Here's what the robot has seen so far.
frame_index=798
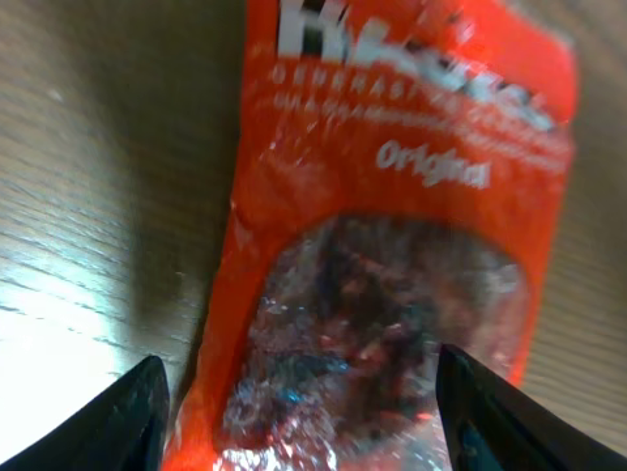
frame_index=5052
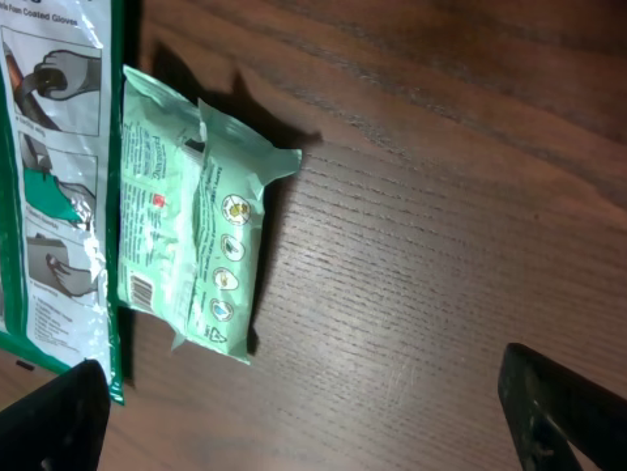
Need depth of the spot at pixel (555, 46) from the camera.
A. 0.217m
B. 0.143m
B. 0.143m

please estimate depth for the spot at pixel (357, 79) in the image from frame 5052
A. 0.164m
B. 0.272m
A. 0.164m

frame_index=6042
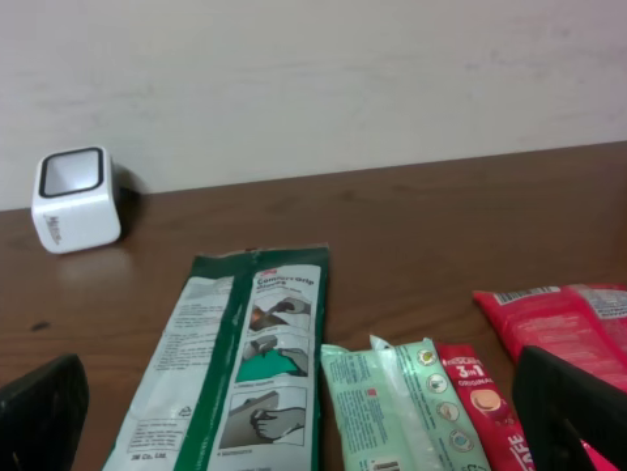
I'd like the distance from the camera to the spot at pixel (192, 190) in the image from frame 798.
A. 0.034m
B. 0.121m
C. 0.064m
B. 0.121m

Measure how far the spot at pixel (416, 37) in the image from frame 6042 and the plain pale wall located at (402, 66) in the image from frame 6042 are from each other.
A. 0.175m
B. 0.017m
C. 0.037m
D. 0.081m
C. 0.037m

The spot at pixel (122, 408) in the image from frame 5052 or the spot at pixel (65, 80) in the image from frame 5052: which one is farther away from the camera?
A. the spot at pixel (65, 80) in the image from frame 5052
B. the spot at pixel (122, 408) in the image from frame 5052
B. the spot at pixel (122, 408) in the image from frame 5052

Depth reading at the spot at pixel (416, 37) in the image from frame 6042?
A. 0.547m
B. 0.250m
A. 0.547m

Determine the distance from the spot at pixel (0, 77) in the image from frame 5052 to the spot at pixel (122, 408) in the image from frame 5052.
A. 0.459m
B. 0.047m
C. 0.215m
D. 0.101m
C. 0.215m

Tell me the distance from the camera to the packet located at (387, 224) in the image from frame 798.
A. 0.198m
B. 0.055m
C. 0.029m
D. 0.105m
D. 0.105m

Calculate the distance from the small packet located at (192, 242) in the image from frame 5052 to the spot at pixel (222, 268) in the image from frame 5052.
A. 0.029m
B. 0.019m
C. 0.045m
B. 0.019m

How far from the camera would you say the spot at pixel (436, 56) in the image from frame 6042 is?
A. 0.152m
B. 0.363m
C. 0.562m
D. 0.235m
C. 0.562m

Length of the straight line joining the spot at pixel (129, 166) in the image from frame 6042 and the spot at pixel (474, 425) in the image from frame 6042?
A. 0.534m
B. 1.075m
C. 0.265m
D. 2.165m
A. 0.534m

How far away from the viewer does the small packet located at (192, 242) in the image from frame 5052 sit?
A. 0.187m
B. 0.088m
A. 0.187m

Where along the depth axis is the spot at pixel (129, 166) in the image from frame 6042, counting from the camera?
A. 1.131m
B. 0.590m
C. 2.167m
B. 0.590m

